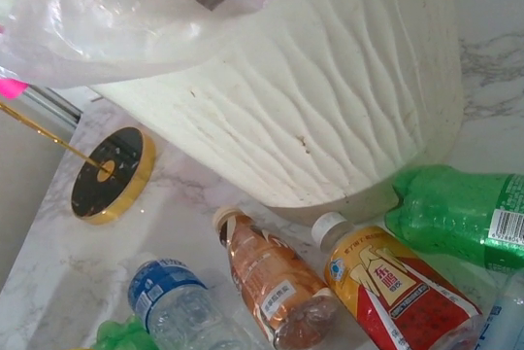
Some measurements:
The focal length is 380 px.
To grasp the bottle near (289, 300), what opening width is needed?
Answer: About 2.1 inches, judging by the image.
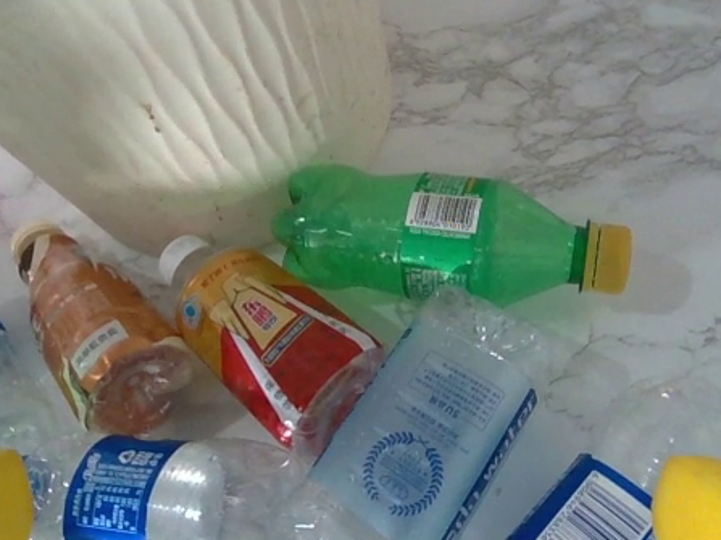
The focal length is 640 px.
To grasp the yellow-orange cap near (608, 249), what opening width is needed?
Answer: About 0.7 inches, judging by the image.
